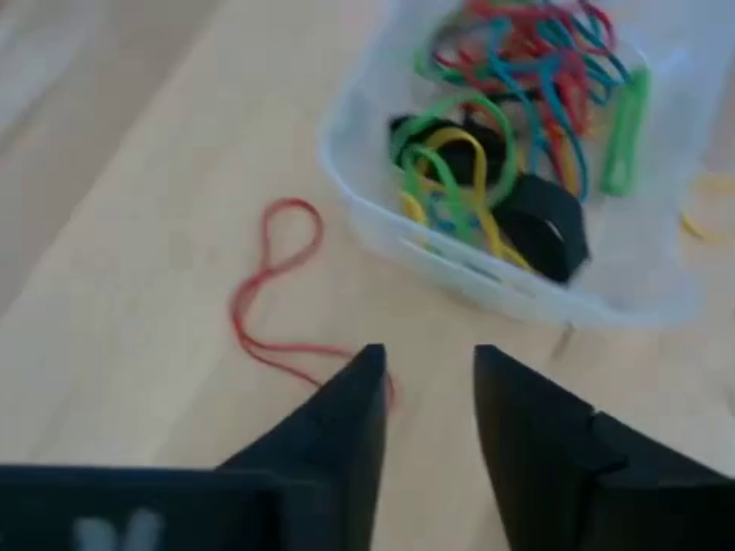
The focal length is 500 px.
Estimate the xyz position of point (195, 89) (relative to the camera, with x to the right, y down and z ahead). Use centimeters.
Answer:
(-8.8, -9.5, 25.4)

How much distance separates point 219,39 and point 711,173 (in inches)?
10.74

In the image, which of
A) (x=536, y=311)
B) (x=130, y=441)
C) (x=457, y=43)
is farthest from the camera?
(x=457, y=43)

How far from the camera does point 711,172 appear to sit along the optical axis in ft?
0.870

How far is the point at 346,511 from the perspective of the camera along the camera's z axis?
0.060m

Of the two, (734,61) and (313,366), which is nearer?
(313,366)

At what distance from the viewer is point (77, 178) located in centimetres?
24.0

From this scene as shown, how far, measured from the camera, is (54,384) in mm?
219

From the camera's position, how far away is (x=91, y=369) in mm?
221

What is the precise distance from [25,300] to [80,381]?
0.046 meters

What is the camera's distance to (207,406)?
22.2 cm

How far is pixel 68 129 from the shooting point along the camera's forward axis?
0.245m

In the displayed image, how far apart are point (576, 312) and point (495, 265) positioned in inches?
1.90

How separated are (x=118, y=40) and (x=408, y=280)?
195mm

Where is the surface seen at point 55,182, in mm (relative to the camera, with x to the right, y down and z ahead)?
(-151, -45, 239)

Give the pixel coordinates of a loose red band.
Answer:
(245, 293)

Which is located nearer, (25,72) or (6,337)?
(6,337)

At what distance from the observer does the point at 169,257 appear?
0.771ft
